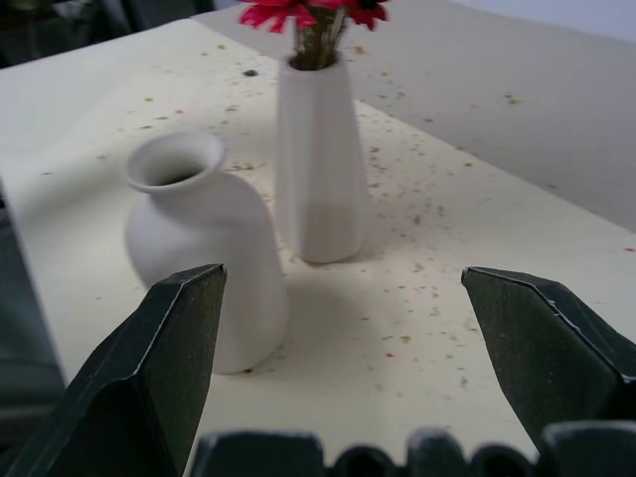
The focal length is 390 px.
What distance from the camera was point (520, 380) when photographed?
0.079 m

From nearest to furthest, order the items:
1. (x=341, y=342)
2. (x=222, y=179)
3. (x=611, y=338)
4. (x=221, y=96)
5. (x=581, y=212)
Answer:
(x=611, y=338)
(x=222, y=179)
(x=341, y=342)
(x=581, y=212)
(x=221, y=96)

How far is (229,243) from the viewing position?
7.16 inches

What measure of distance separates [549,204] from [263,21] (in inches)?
11.01

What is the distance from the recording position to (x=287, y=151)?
254mm

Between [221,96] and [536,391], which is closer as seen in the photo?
[536,391]

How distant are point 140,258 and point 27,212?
281mm

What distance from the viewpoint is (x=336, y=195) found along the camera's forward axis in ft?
0.871

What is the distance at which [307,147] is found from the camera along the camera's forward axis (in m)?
0.242

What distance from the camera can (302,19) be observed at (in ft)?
0.633

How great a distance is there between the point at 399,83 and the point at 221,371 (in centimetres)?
43.3

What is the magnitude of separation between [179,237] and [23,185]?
0.349m

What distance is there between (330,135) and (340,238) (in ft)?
0.266

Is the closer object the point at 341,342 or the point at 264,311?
the point at 264,311

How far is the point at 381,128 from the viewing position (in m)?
0.443

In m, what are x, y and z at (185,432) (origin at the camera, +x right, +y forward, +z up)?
(-0.023, 0.070, -0.035)

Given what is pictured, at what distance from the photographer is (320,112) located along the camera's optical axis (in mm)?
229

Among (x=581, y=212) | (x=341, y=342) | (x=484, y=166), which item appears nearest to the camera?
(x=341, y=342)

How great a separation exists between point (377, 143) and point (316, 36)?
22.1cm

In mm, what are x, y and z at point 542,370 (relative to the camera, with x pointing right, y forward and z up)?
(42, 72, -25)

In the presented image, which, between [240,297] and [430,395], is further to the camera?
[430,395]

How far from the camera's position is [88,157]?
1.453 ft

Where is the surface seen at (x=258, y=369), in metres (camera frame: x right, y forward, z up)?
(-0.035, 0.247, -0.084)
